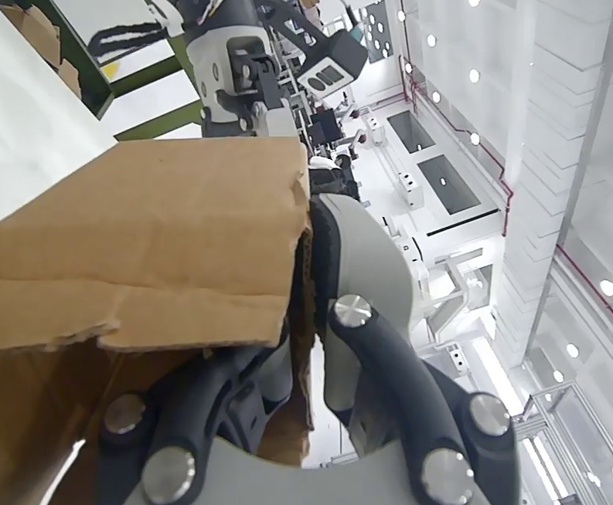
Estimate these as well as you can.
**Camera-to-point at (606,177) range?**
401 cm

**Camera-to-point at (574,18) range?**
326 cm

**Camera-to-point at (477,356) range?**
697 cm

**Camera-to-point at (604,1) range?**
289 cm

